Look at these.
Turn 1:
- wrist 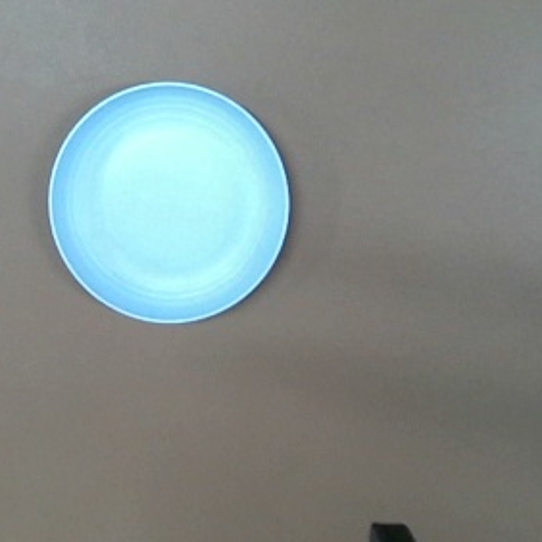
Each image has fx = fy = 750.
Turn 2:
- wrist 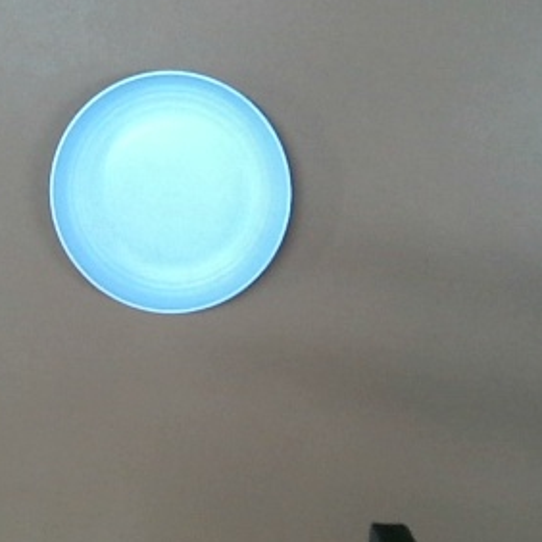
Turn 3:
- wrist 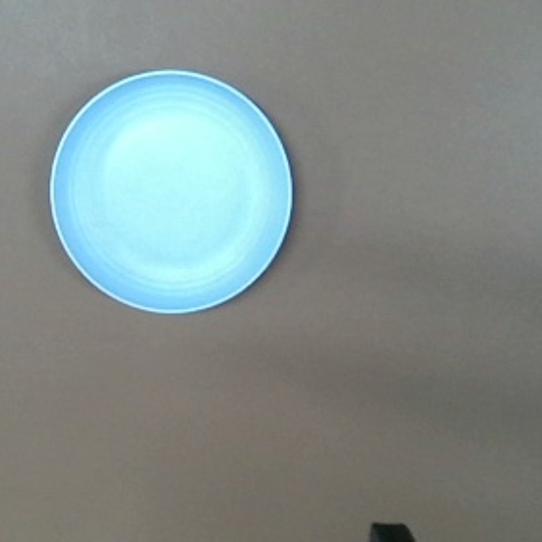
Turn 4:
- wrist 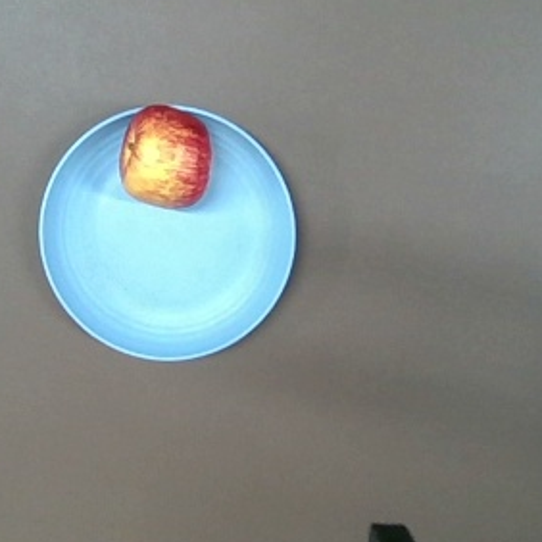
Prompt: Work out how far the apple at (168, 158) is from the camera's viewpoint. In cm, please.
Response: 53.2 cm

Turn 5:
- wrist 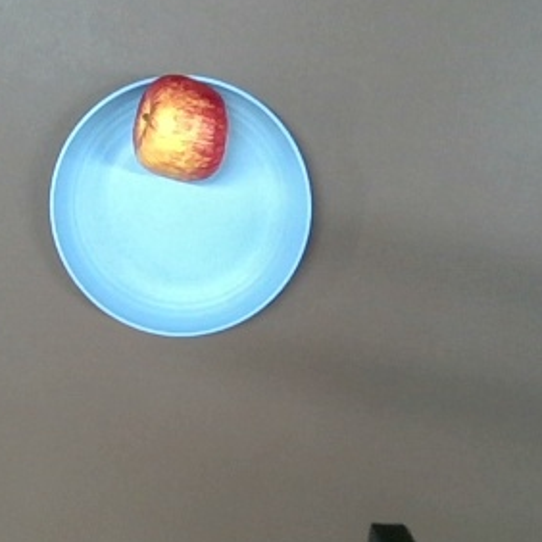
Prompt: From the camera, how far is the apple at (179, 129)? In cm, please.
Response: 51.9 cm

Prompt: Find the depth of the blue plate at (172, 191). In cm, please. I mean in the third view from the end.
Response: 63.4 cm

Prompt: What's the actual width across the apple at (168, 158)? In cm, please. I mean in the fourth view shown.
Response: 6.4 cm

